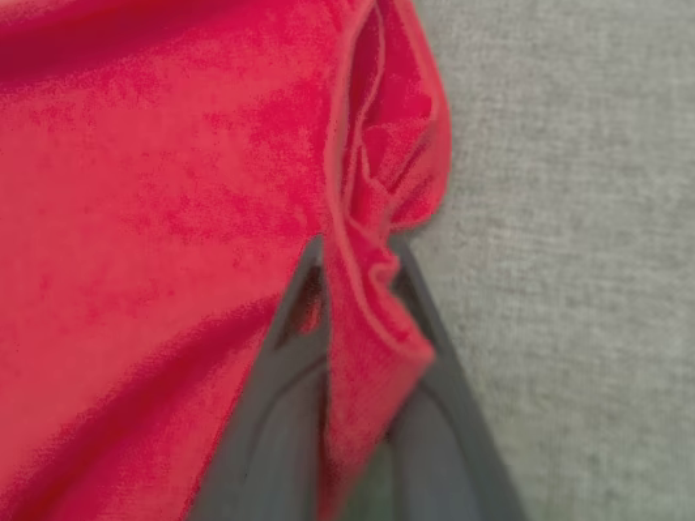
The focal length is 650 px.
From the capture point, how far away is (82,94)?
0.12 m

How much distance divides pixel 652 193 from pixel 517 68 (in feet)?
0.12

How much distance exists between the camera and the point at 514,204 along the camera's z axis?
0.11 m

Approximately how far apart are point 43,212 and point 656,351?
0.338ft

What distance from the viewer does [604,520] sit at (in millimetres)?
83

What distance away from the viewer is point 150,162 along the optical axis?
116 mm

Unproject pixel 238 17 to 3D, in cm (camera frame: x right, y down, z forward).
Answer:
(-2.3, -5.0, 12.9)

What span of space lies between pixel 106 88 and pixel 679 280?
10.9cm

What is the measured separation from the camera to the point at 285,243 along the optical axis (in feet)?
0.34

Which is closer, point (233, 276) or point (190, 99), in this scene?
point (233, 276)

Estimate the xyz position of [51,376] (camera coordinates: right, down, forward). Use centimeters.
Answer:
(-4.4, 1.7, 9.7)

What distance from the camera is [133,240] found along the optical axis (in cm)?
10.8

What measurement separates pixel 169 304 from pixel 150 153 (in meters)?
0.03

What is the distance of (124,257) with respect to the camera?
0.11m

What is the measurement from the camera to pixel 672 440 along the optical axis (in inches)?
3.37

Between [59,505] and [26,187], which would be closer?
[59,505]

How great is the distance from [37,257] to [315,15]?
0.229 ft

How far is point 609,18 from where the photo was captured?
0.13 m

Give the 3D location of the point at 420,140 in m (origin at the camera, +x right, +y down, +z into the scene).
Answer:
(0.012, -0.021, 0.107)

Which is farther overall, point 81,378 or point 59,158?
point 59,158
